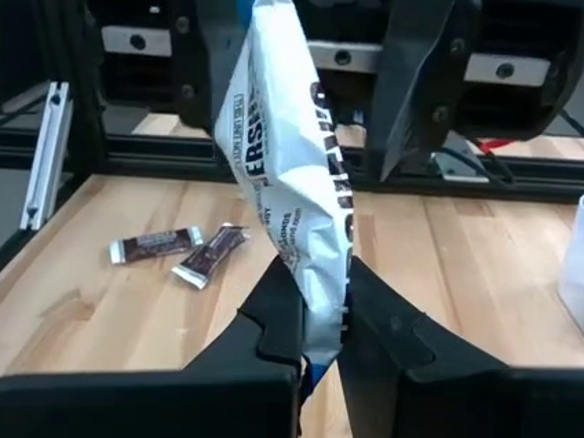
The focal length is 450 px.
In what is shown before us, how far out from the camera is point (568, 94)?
0.16 metres

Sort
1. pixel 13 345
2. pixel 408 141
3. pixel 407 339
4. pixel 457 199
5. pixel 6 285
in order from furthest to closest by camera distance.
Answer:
1. pixel 457 199
2. pixel 6 285
3. pixel 13 345
4. pixel 408 141
5. pixel 407 339

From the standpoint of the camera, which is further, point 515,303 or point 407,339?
point 515,303

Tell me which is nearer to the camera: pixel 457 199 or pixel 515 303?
pixel 515 303

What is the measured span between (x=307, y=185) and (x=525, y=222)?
437mm

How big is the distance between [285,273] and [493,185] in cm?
44.2

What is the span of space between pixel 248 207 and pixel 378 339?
1.299ft

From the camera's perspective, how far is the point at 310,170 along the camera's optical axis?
0.08 m

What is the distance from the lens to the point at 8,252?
387 millimetres

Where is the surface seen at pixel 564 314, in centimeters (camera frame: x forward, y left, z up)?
(34.7, -20.9, -7.4)

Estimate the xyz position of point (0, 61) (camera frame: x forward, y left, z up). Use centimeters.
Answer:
(262.6, 175.2, 94.8)

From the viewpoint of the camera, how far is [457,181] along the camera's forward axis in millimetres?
479

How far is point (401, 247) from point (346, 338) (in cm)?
33.7

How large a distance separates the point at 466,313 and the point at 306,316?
299mm

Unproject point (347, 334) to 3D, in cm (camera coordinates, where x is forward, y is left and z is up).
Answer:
(8.6, -1.1, -2.2)

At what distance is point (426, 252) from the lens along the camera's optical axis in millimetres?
408

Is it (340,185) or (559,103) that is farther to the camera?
(559,103)

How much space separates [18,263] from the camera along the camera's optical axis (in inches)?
14.86

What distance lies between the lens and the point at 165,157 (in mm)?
514

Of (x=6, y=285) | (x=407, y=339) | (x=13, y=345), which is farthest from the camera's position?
(x=6, y=285)

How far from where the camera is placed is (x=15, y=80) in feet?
9.07

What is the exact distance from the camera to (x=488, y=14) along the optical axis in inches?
6.25

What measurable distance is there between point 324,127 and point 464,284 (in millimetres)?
331
